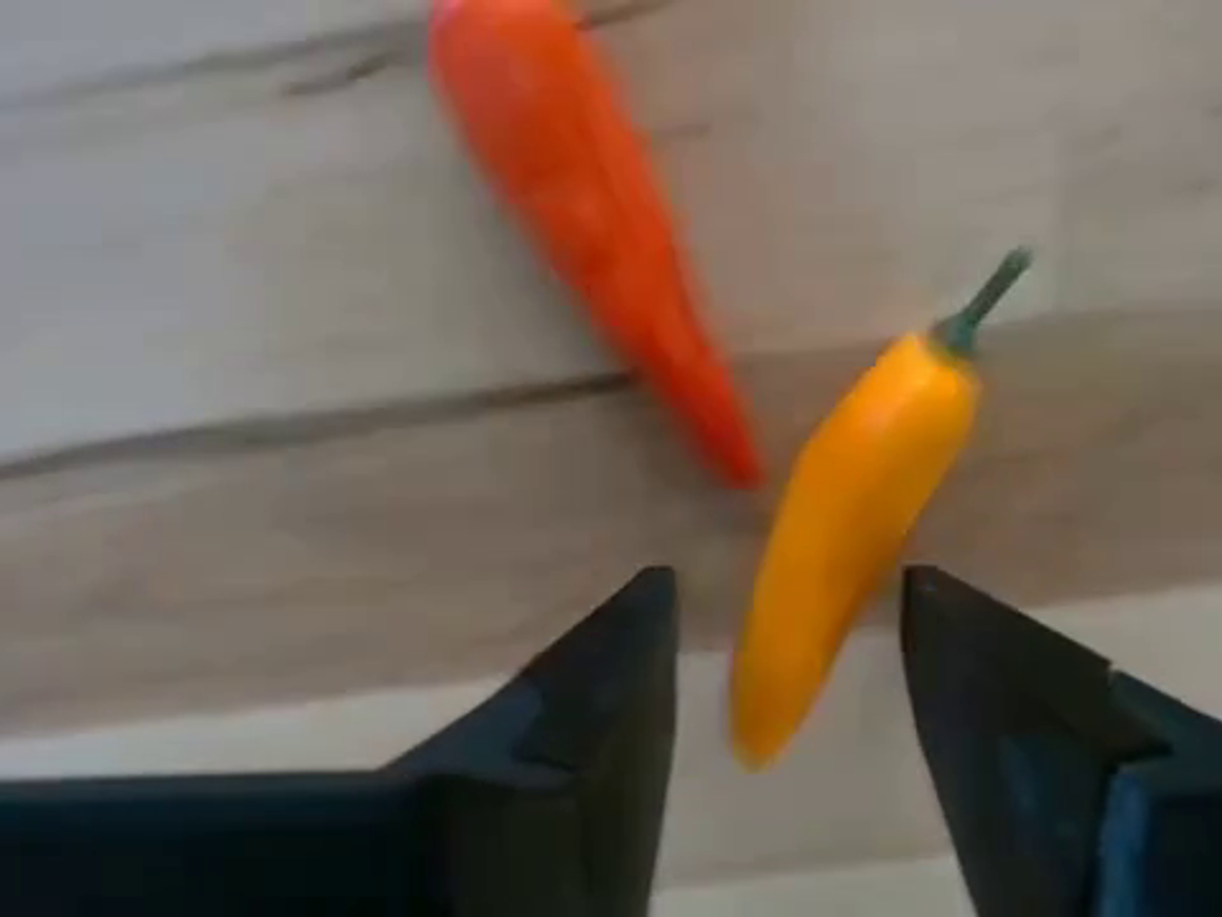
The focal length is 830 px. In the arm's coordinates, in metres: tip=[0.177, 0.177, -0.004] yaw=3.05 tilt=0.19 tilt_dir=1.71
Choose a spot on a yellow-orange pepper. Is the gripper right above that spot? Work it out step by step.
Yellow-orange pepper: pixel (846, 520)
Spot straight below the gripper: (809, 603)
Gap right in the picture: about 0.002 m
Gap up in the picture: about 0.020 m
Picture right, in the arm's axes = (cos(yaw), sin(yaw)) = (cos(3.05), sin(3.05)) = (-0.996, 0.091)
Picture up, in the arm's axes = (-sin(yaw), cos(yaw)) = (-0.091, -0.996)
Move = gap right * picture right + gap up * picture up = 0.002 * (-0.996, 0.091) + 0.020 * (-0.091, -0.996) = (-0.004, -0.020) m
Goal = tip + move = (0.177, 0.177) + (-0.004, -0.020) = (0.173, 0.157) m
Distance to move = sqrt((-0.004)^2 + (-0.020)^2) = 0.02040 m
Lined up (within 0.02 m)? 0.02040 >= 0.02, so no
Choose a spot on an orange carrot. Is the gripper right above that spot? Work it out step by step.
Orange carrot: pixel (591, 189)
Spot straight below the gripper: (809, 603)
Gap right in the picture: about -0.023 m
Gap up in the picture: about 0.054 m
Picture right, in the arm's axes = (cos(yaw), sin(yaw)) = (cos(3.05), sin(3.05)) = (-0.996, 0.091)
Picture up, in the arm's axes = (-sin(yaw), cos(yaw)) = (-0.091, -0.996)
Move = gap right * picture right + gap up * picture up = -0.023 * (-0.996, 0.091) + 0.054 * (-0.091, -0.996) = (0.018, -0.056) m
Goal = tip + move = (0.177, 0.177) + (0.018, -0.056) = (0.195, 0.121) m
Distance to move = sqrt(0.018^2 + (-0.056)^2) = 0.059 m
Lined up (within 0.02 m)? 0.059 >= 0.02, so no
